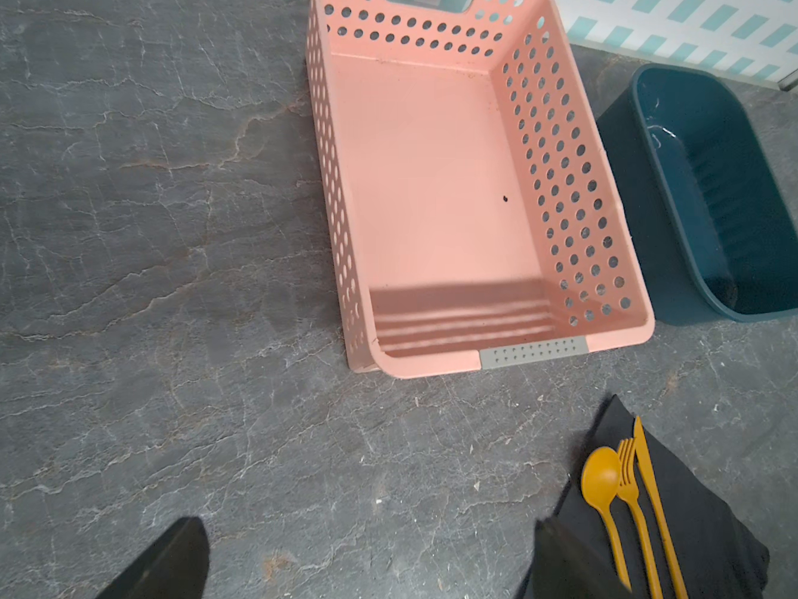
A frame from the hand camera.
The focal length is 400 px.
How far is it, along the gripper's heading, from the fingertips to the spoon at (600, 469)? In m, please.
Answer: Approx. 0.168 m
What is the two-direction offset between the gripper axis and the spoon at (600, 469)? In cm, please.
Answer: 18.7 cm to the right and 15.6 cm down
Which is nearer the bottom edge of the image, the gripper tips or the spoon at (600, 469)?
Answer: The gripper tips
